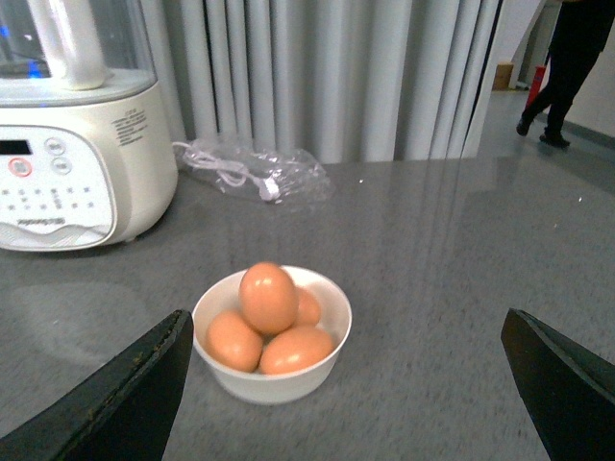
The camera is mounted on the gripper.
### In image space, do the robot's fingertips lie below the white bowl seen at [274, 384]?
No.

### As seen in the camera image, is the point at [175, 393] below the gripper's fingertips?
Yes.

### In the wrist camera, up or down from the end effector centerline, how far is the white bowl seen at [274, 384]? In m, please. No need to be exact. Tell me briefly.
Roughly 0.13 meters down.

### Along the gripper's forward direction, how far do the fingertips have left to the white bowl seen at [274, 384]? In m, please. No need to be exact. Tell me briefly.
Looks like 0.09 meters.

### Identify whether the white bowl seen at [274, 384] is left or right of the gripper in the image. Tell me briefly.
Left.

